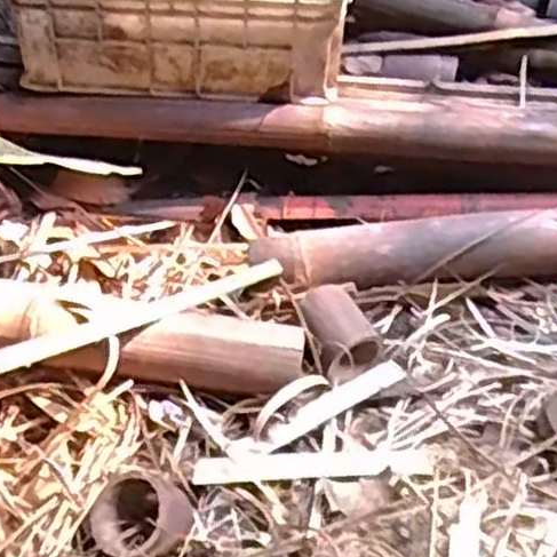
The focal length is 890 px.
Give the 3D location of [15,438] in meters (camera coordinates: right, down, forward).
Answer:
(-0.267, 0.162, 0.897)

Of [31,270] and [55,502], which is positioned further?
[31,270]

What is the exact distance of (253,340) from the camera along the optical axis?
0.871 m

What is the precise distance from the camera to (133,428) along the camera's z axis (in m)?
0.860

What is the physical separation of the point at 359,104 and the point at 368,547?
1.755 ft

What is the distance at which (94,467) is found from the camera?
0.849 meters

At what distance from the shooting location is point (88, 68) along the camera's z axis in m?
1.072

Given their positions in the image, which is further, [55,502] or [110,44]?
[110,44]

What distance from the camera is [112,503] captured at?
2.630ft

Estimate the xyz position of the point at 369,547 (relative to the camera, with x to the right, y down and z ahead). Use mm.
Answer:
(74, 220, 742)

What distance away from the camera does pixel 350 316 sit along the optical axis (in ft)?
3.090

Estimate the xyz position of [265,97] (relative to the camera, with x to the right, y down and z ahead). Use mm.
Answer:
(-15, -221, 1074)

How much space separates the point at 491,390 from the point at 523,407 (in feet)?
0.118

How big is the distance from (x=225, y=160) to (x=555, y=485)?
595mm

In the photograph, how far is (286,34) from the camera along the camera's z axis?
1025mm

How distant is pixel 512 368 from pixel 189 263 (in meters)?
0.399

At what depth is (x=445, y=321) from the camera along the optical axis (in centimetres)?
96.4

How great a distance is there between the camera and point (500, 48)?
3.937 ft

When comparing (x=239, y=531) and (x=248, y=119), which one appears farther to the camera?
(x=248, y=119)

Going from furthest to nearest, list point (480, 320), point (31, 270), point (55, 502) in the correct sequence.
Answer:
1. point (31, 270)
2. point (480, 320)
3. point (55, 502)

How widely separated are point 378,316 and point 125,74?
425 millimetres

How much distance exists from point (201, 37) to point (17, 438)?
1.636ft

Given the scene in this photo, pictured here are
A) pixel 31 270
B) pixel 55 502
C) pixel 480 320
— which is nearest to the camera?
pixel 55 502
